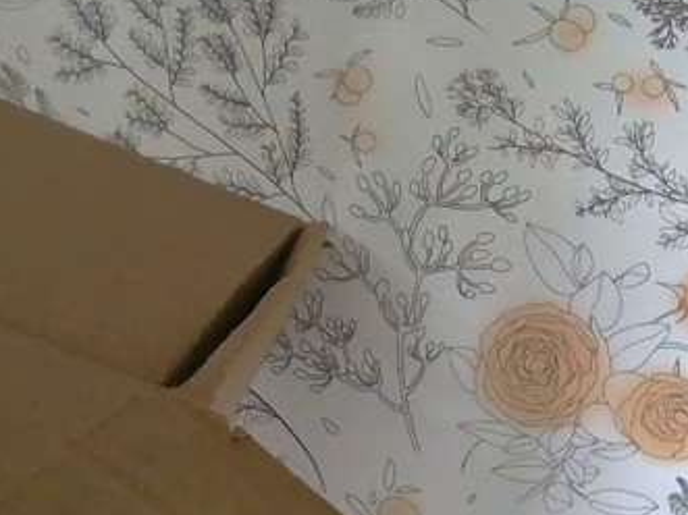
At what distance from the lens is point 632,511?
26.4 cm

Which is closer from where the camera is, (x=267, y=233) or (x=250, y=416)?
(x=267, y=233)

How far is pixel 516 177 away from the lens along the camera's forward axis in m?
0.265

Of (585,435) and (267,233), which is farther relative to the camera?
(585,435)

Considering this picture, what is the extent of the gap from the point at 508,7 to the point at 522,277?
85mm

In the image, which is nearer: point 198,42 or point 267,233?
point 267,233

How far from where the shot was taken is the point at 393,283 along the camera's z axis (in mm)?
266

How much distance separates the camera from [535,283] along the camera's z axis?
0.869 feet

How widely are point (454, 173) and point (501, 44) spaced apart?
4.3 centimetres

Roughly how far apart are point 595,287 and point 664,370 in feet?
0.107

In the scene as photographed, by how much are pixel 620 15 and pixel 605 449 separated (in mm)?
135

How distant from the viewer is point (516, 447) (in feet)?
0.869

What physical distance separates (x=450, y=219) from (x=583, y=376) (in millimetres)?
64

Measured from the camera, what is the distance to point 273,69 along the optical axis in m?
0.267

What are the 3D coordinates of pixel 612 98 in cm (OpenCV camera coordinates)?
(8.2, -4.9, 26.5)

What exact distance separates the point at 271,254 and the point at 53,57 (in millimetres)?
110

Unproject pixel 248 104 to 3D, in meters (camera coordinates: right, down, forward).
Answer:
(-0.032, -0.050, 0.267)

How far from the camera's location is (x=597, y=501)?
0.264 m

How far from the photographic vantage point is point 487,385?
0.870 ft

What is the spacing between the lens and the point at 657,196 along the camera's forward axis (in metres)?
0.264

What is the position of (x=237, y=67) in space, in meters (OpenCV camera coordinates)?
(-0.035, -0.063, 0.267)
